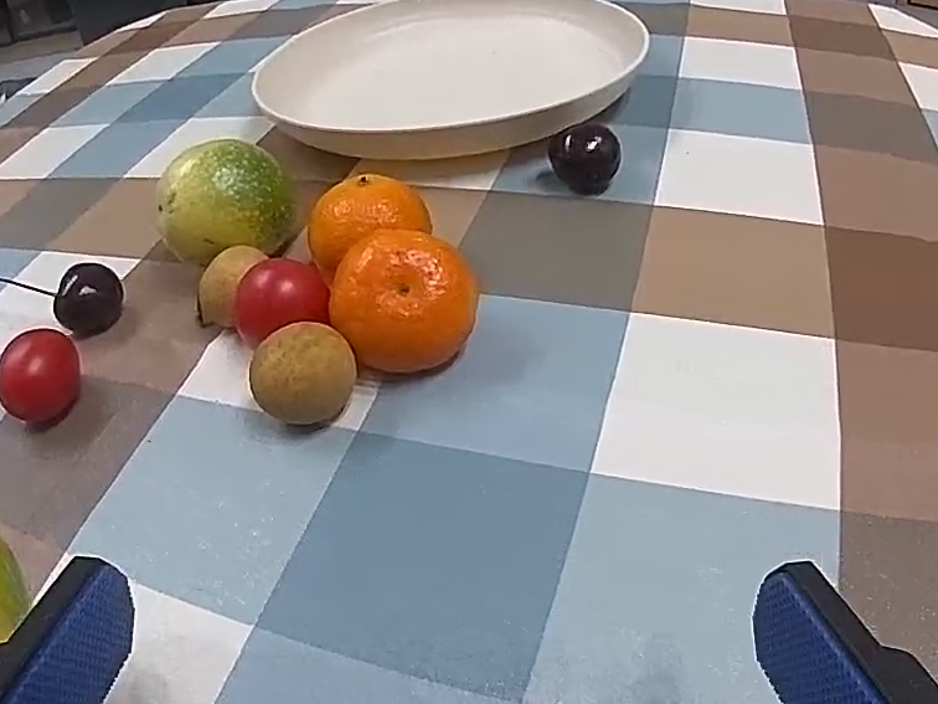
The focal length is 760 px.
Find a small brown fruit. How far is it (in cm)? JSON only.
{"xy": [305, 369], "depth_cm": 19.7}
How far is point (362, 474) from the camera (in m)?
0.197
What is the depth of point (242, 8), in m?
0.570
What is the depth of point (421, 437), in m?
0.203
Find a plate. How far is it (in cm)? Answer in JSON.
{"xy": [484, 67], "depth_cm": 38.2}
